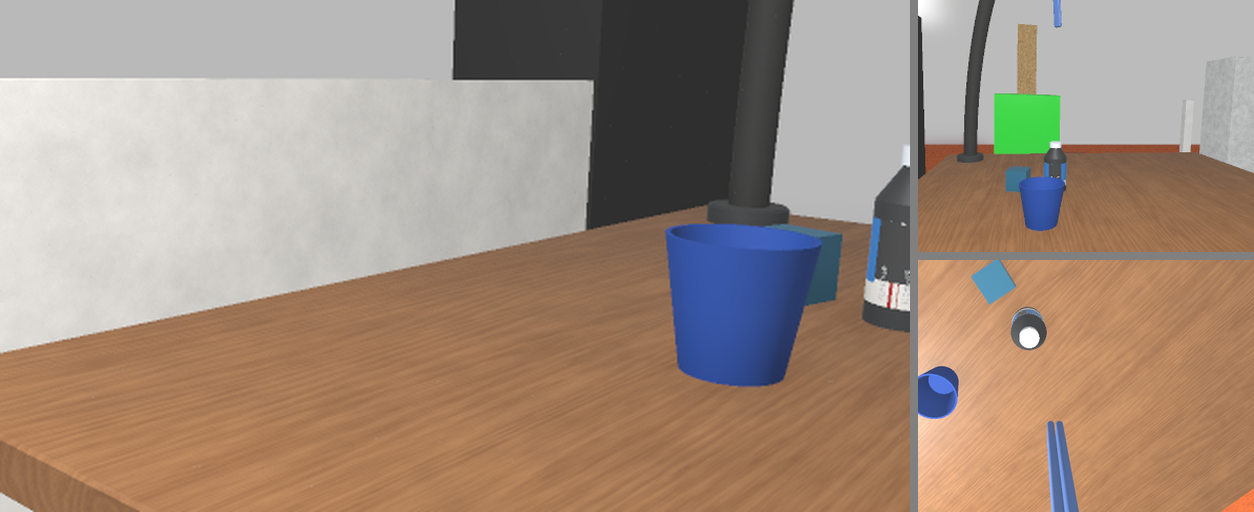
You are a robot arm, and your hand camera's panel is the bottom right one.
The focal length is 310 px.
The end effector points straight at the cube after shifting 79 millimeters left and 86 millimeters up.
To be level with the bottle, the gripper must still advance 287 millimeters.
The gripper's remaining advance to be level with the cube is 354 millimeters.
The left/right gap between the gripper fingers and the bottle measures 23 millimeters left.
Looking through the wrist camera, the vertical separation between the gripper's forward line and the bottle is 20 millimeters up.
